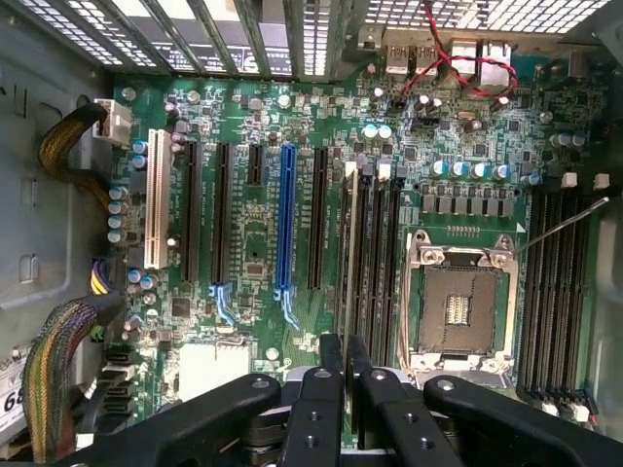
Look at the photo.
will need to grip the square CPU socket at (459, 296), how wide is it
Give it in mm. 49 mm
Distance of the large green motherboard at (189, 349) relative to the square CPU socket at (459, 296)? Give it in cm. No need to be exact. 18 cm
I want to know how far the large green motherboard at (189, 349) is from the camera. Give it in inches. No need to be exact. 10 in
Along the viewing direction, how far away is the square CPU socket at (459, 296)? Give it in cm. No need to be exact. 25 cm
